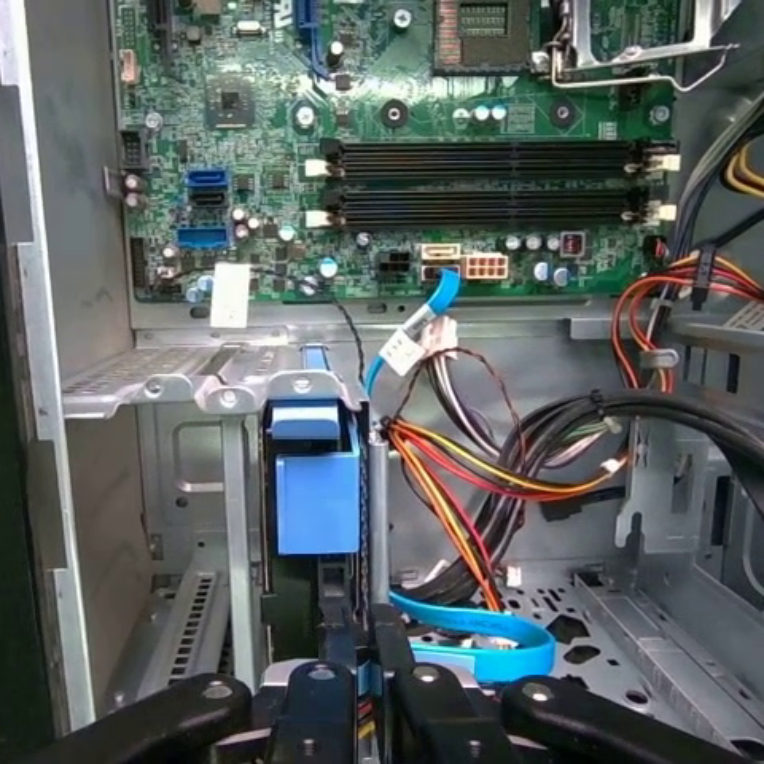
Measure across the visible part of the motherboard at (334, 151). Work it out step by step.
Actual span ≈ 24.2 cm
Endpoints: (121, 151), (672, 151)
Apparent span = 672 − 121 = 551 px
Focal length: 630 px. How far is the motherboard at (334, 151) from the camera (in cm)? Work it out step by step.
Distance = focal length × actual span ÷ apparent span = 630 × 24.2 ÷ 551 = 27.7 cm
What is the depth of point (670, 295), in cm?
28.7
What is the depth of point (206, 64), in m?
0.276
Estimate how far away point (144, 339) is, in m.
0.308
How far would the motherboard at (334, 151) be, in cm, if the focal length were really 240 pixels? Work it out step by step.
Distance = focal length × actual span ÷ apparent span = 240 × 24.2 ÷ 551 = 10.5 cm
